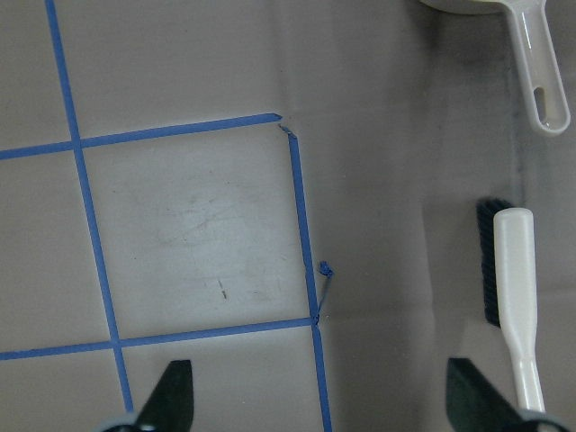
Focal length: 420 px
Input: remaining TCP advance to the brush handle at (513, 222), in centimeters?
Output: approx. 26.3 cm
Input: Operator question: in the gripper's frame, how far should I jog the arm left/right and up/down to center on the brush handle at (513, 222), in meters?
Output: right: 0.209 m, up: 0.023 m
